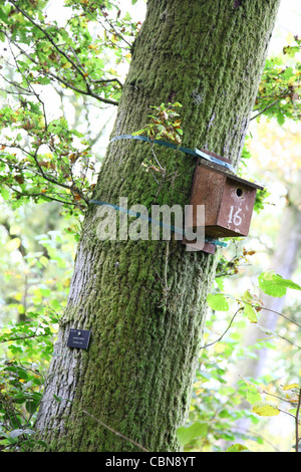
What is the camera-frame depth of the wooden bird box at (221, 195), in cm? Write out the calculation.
Edge pixels: (211, 153), (211, 238)
Real size parallel to the image plane ≈ 27.4 cm
Size in pixels = 238 - 153 = 85 px
Focal length ≈ 2300 px
Depth = focal length · real size / size in pixels = 2300 · 27.4 / 85 = 741.4 cm
